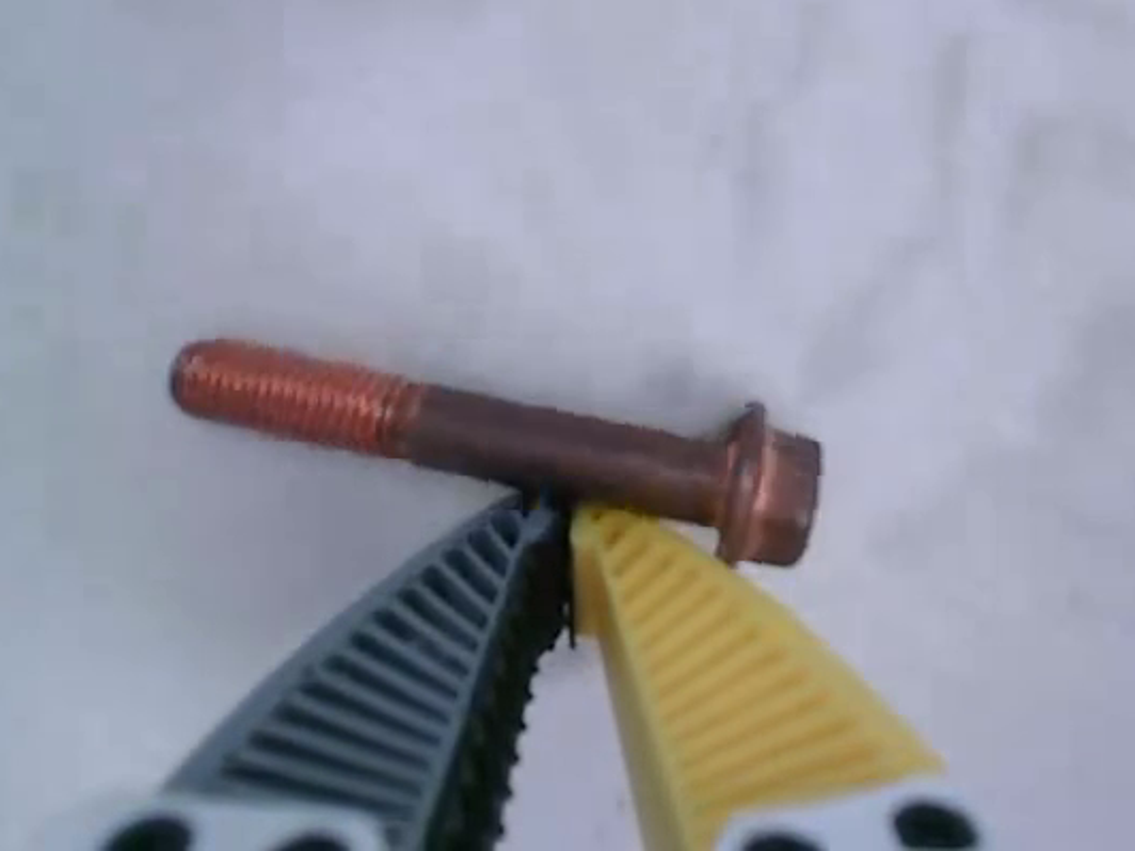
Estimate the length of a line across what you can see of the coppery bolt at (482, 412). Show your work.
Real span ~ 7.5 cm
Edges: (214, 339), (817, 503)
Span in the image = sqrt((817 - 214)**2 + (503 - 339)**2) = 625 px
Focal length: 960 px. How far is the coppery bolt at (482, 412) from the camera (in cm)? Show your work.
Depth = focal length * real span / span in the image = 960 * 7.5 / 625 = 11.5 cm
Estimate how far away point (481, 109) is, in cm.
10.7
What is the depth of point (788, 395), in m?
0.115
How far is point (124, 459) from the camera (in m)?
0.124
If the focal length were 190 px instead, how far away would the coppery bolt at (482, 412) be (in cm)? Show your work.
Depth = focal length * real span / span in the image = 190 * 7.5 / 625 = 2.3 cm
